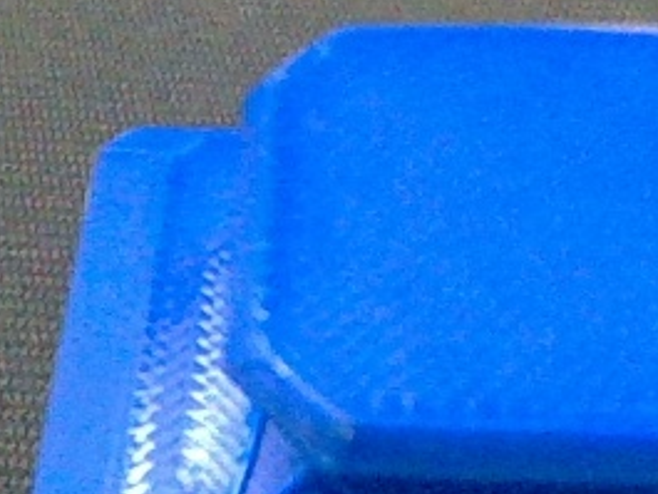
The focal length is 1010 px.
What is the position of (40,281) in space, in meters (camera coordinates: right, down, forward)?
(-0.042, 0.005, 0.142)

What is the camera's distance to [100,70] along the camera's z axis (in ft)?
0.564

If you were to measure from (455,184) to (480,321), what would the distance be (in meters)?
0.011

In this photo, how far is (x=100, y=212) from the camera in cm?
8.4

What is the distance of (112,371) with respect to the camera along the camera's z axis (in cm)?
7.4

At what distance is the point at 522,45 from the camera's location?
72 millimetres

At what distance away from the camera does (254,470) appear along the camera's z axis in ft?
0.210

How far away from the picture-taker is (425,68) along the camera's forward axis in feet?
0.226

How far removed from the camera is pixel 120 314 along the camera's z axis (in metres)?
0.077

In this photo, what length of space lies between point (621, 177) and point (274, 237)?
0.022 meters

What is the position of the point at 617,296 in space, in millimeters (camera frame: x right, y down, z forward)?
(15, 3, 56)

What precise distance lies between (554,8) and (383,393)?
148 mm

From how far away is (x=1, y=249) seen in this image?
0.146m

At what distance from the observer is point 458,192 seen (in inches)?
2.39

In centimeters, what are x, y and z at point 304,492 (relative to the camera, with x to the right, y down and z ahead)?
(-0.2, 1.5, 6.1)
